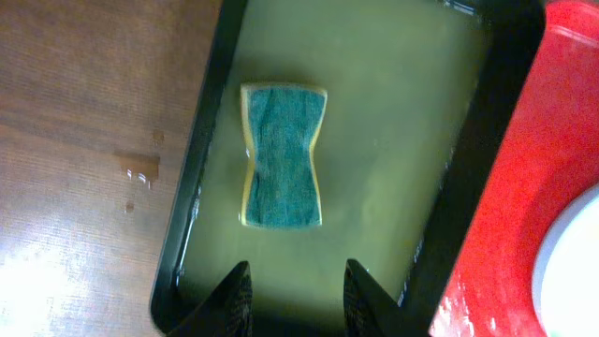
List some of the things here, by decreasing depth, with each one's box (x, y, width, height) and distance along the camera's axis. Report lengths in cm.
red tray: [431, 1, 168, 336], 24.3 cm
black tray: [151, 0, 394, 335], 19.6 cm
green sponge: [241, 84, 86, 145], 18.6 cm

